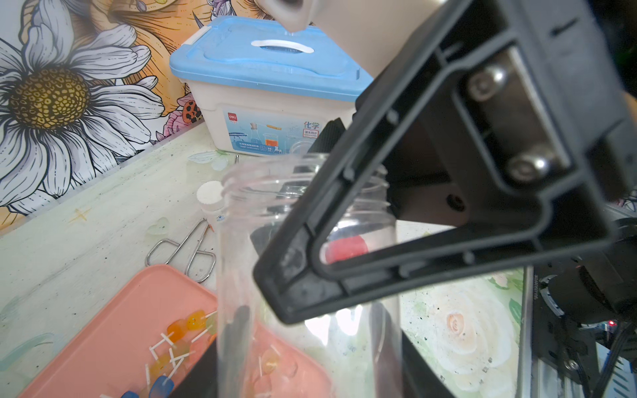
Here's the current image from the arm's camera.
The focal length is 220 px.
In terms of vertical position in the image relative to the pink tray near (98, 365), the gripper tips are further up.
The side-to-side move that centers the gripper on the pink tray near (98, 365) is 0.250 m to the left.
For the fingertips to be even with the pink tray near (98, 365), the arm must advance 0.085 m.
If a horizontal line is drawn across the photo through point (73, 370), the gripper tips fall above it.
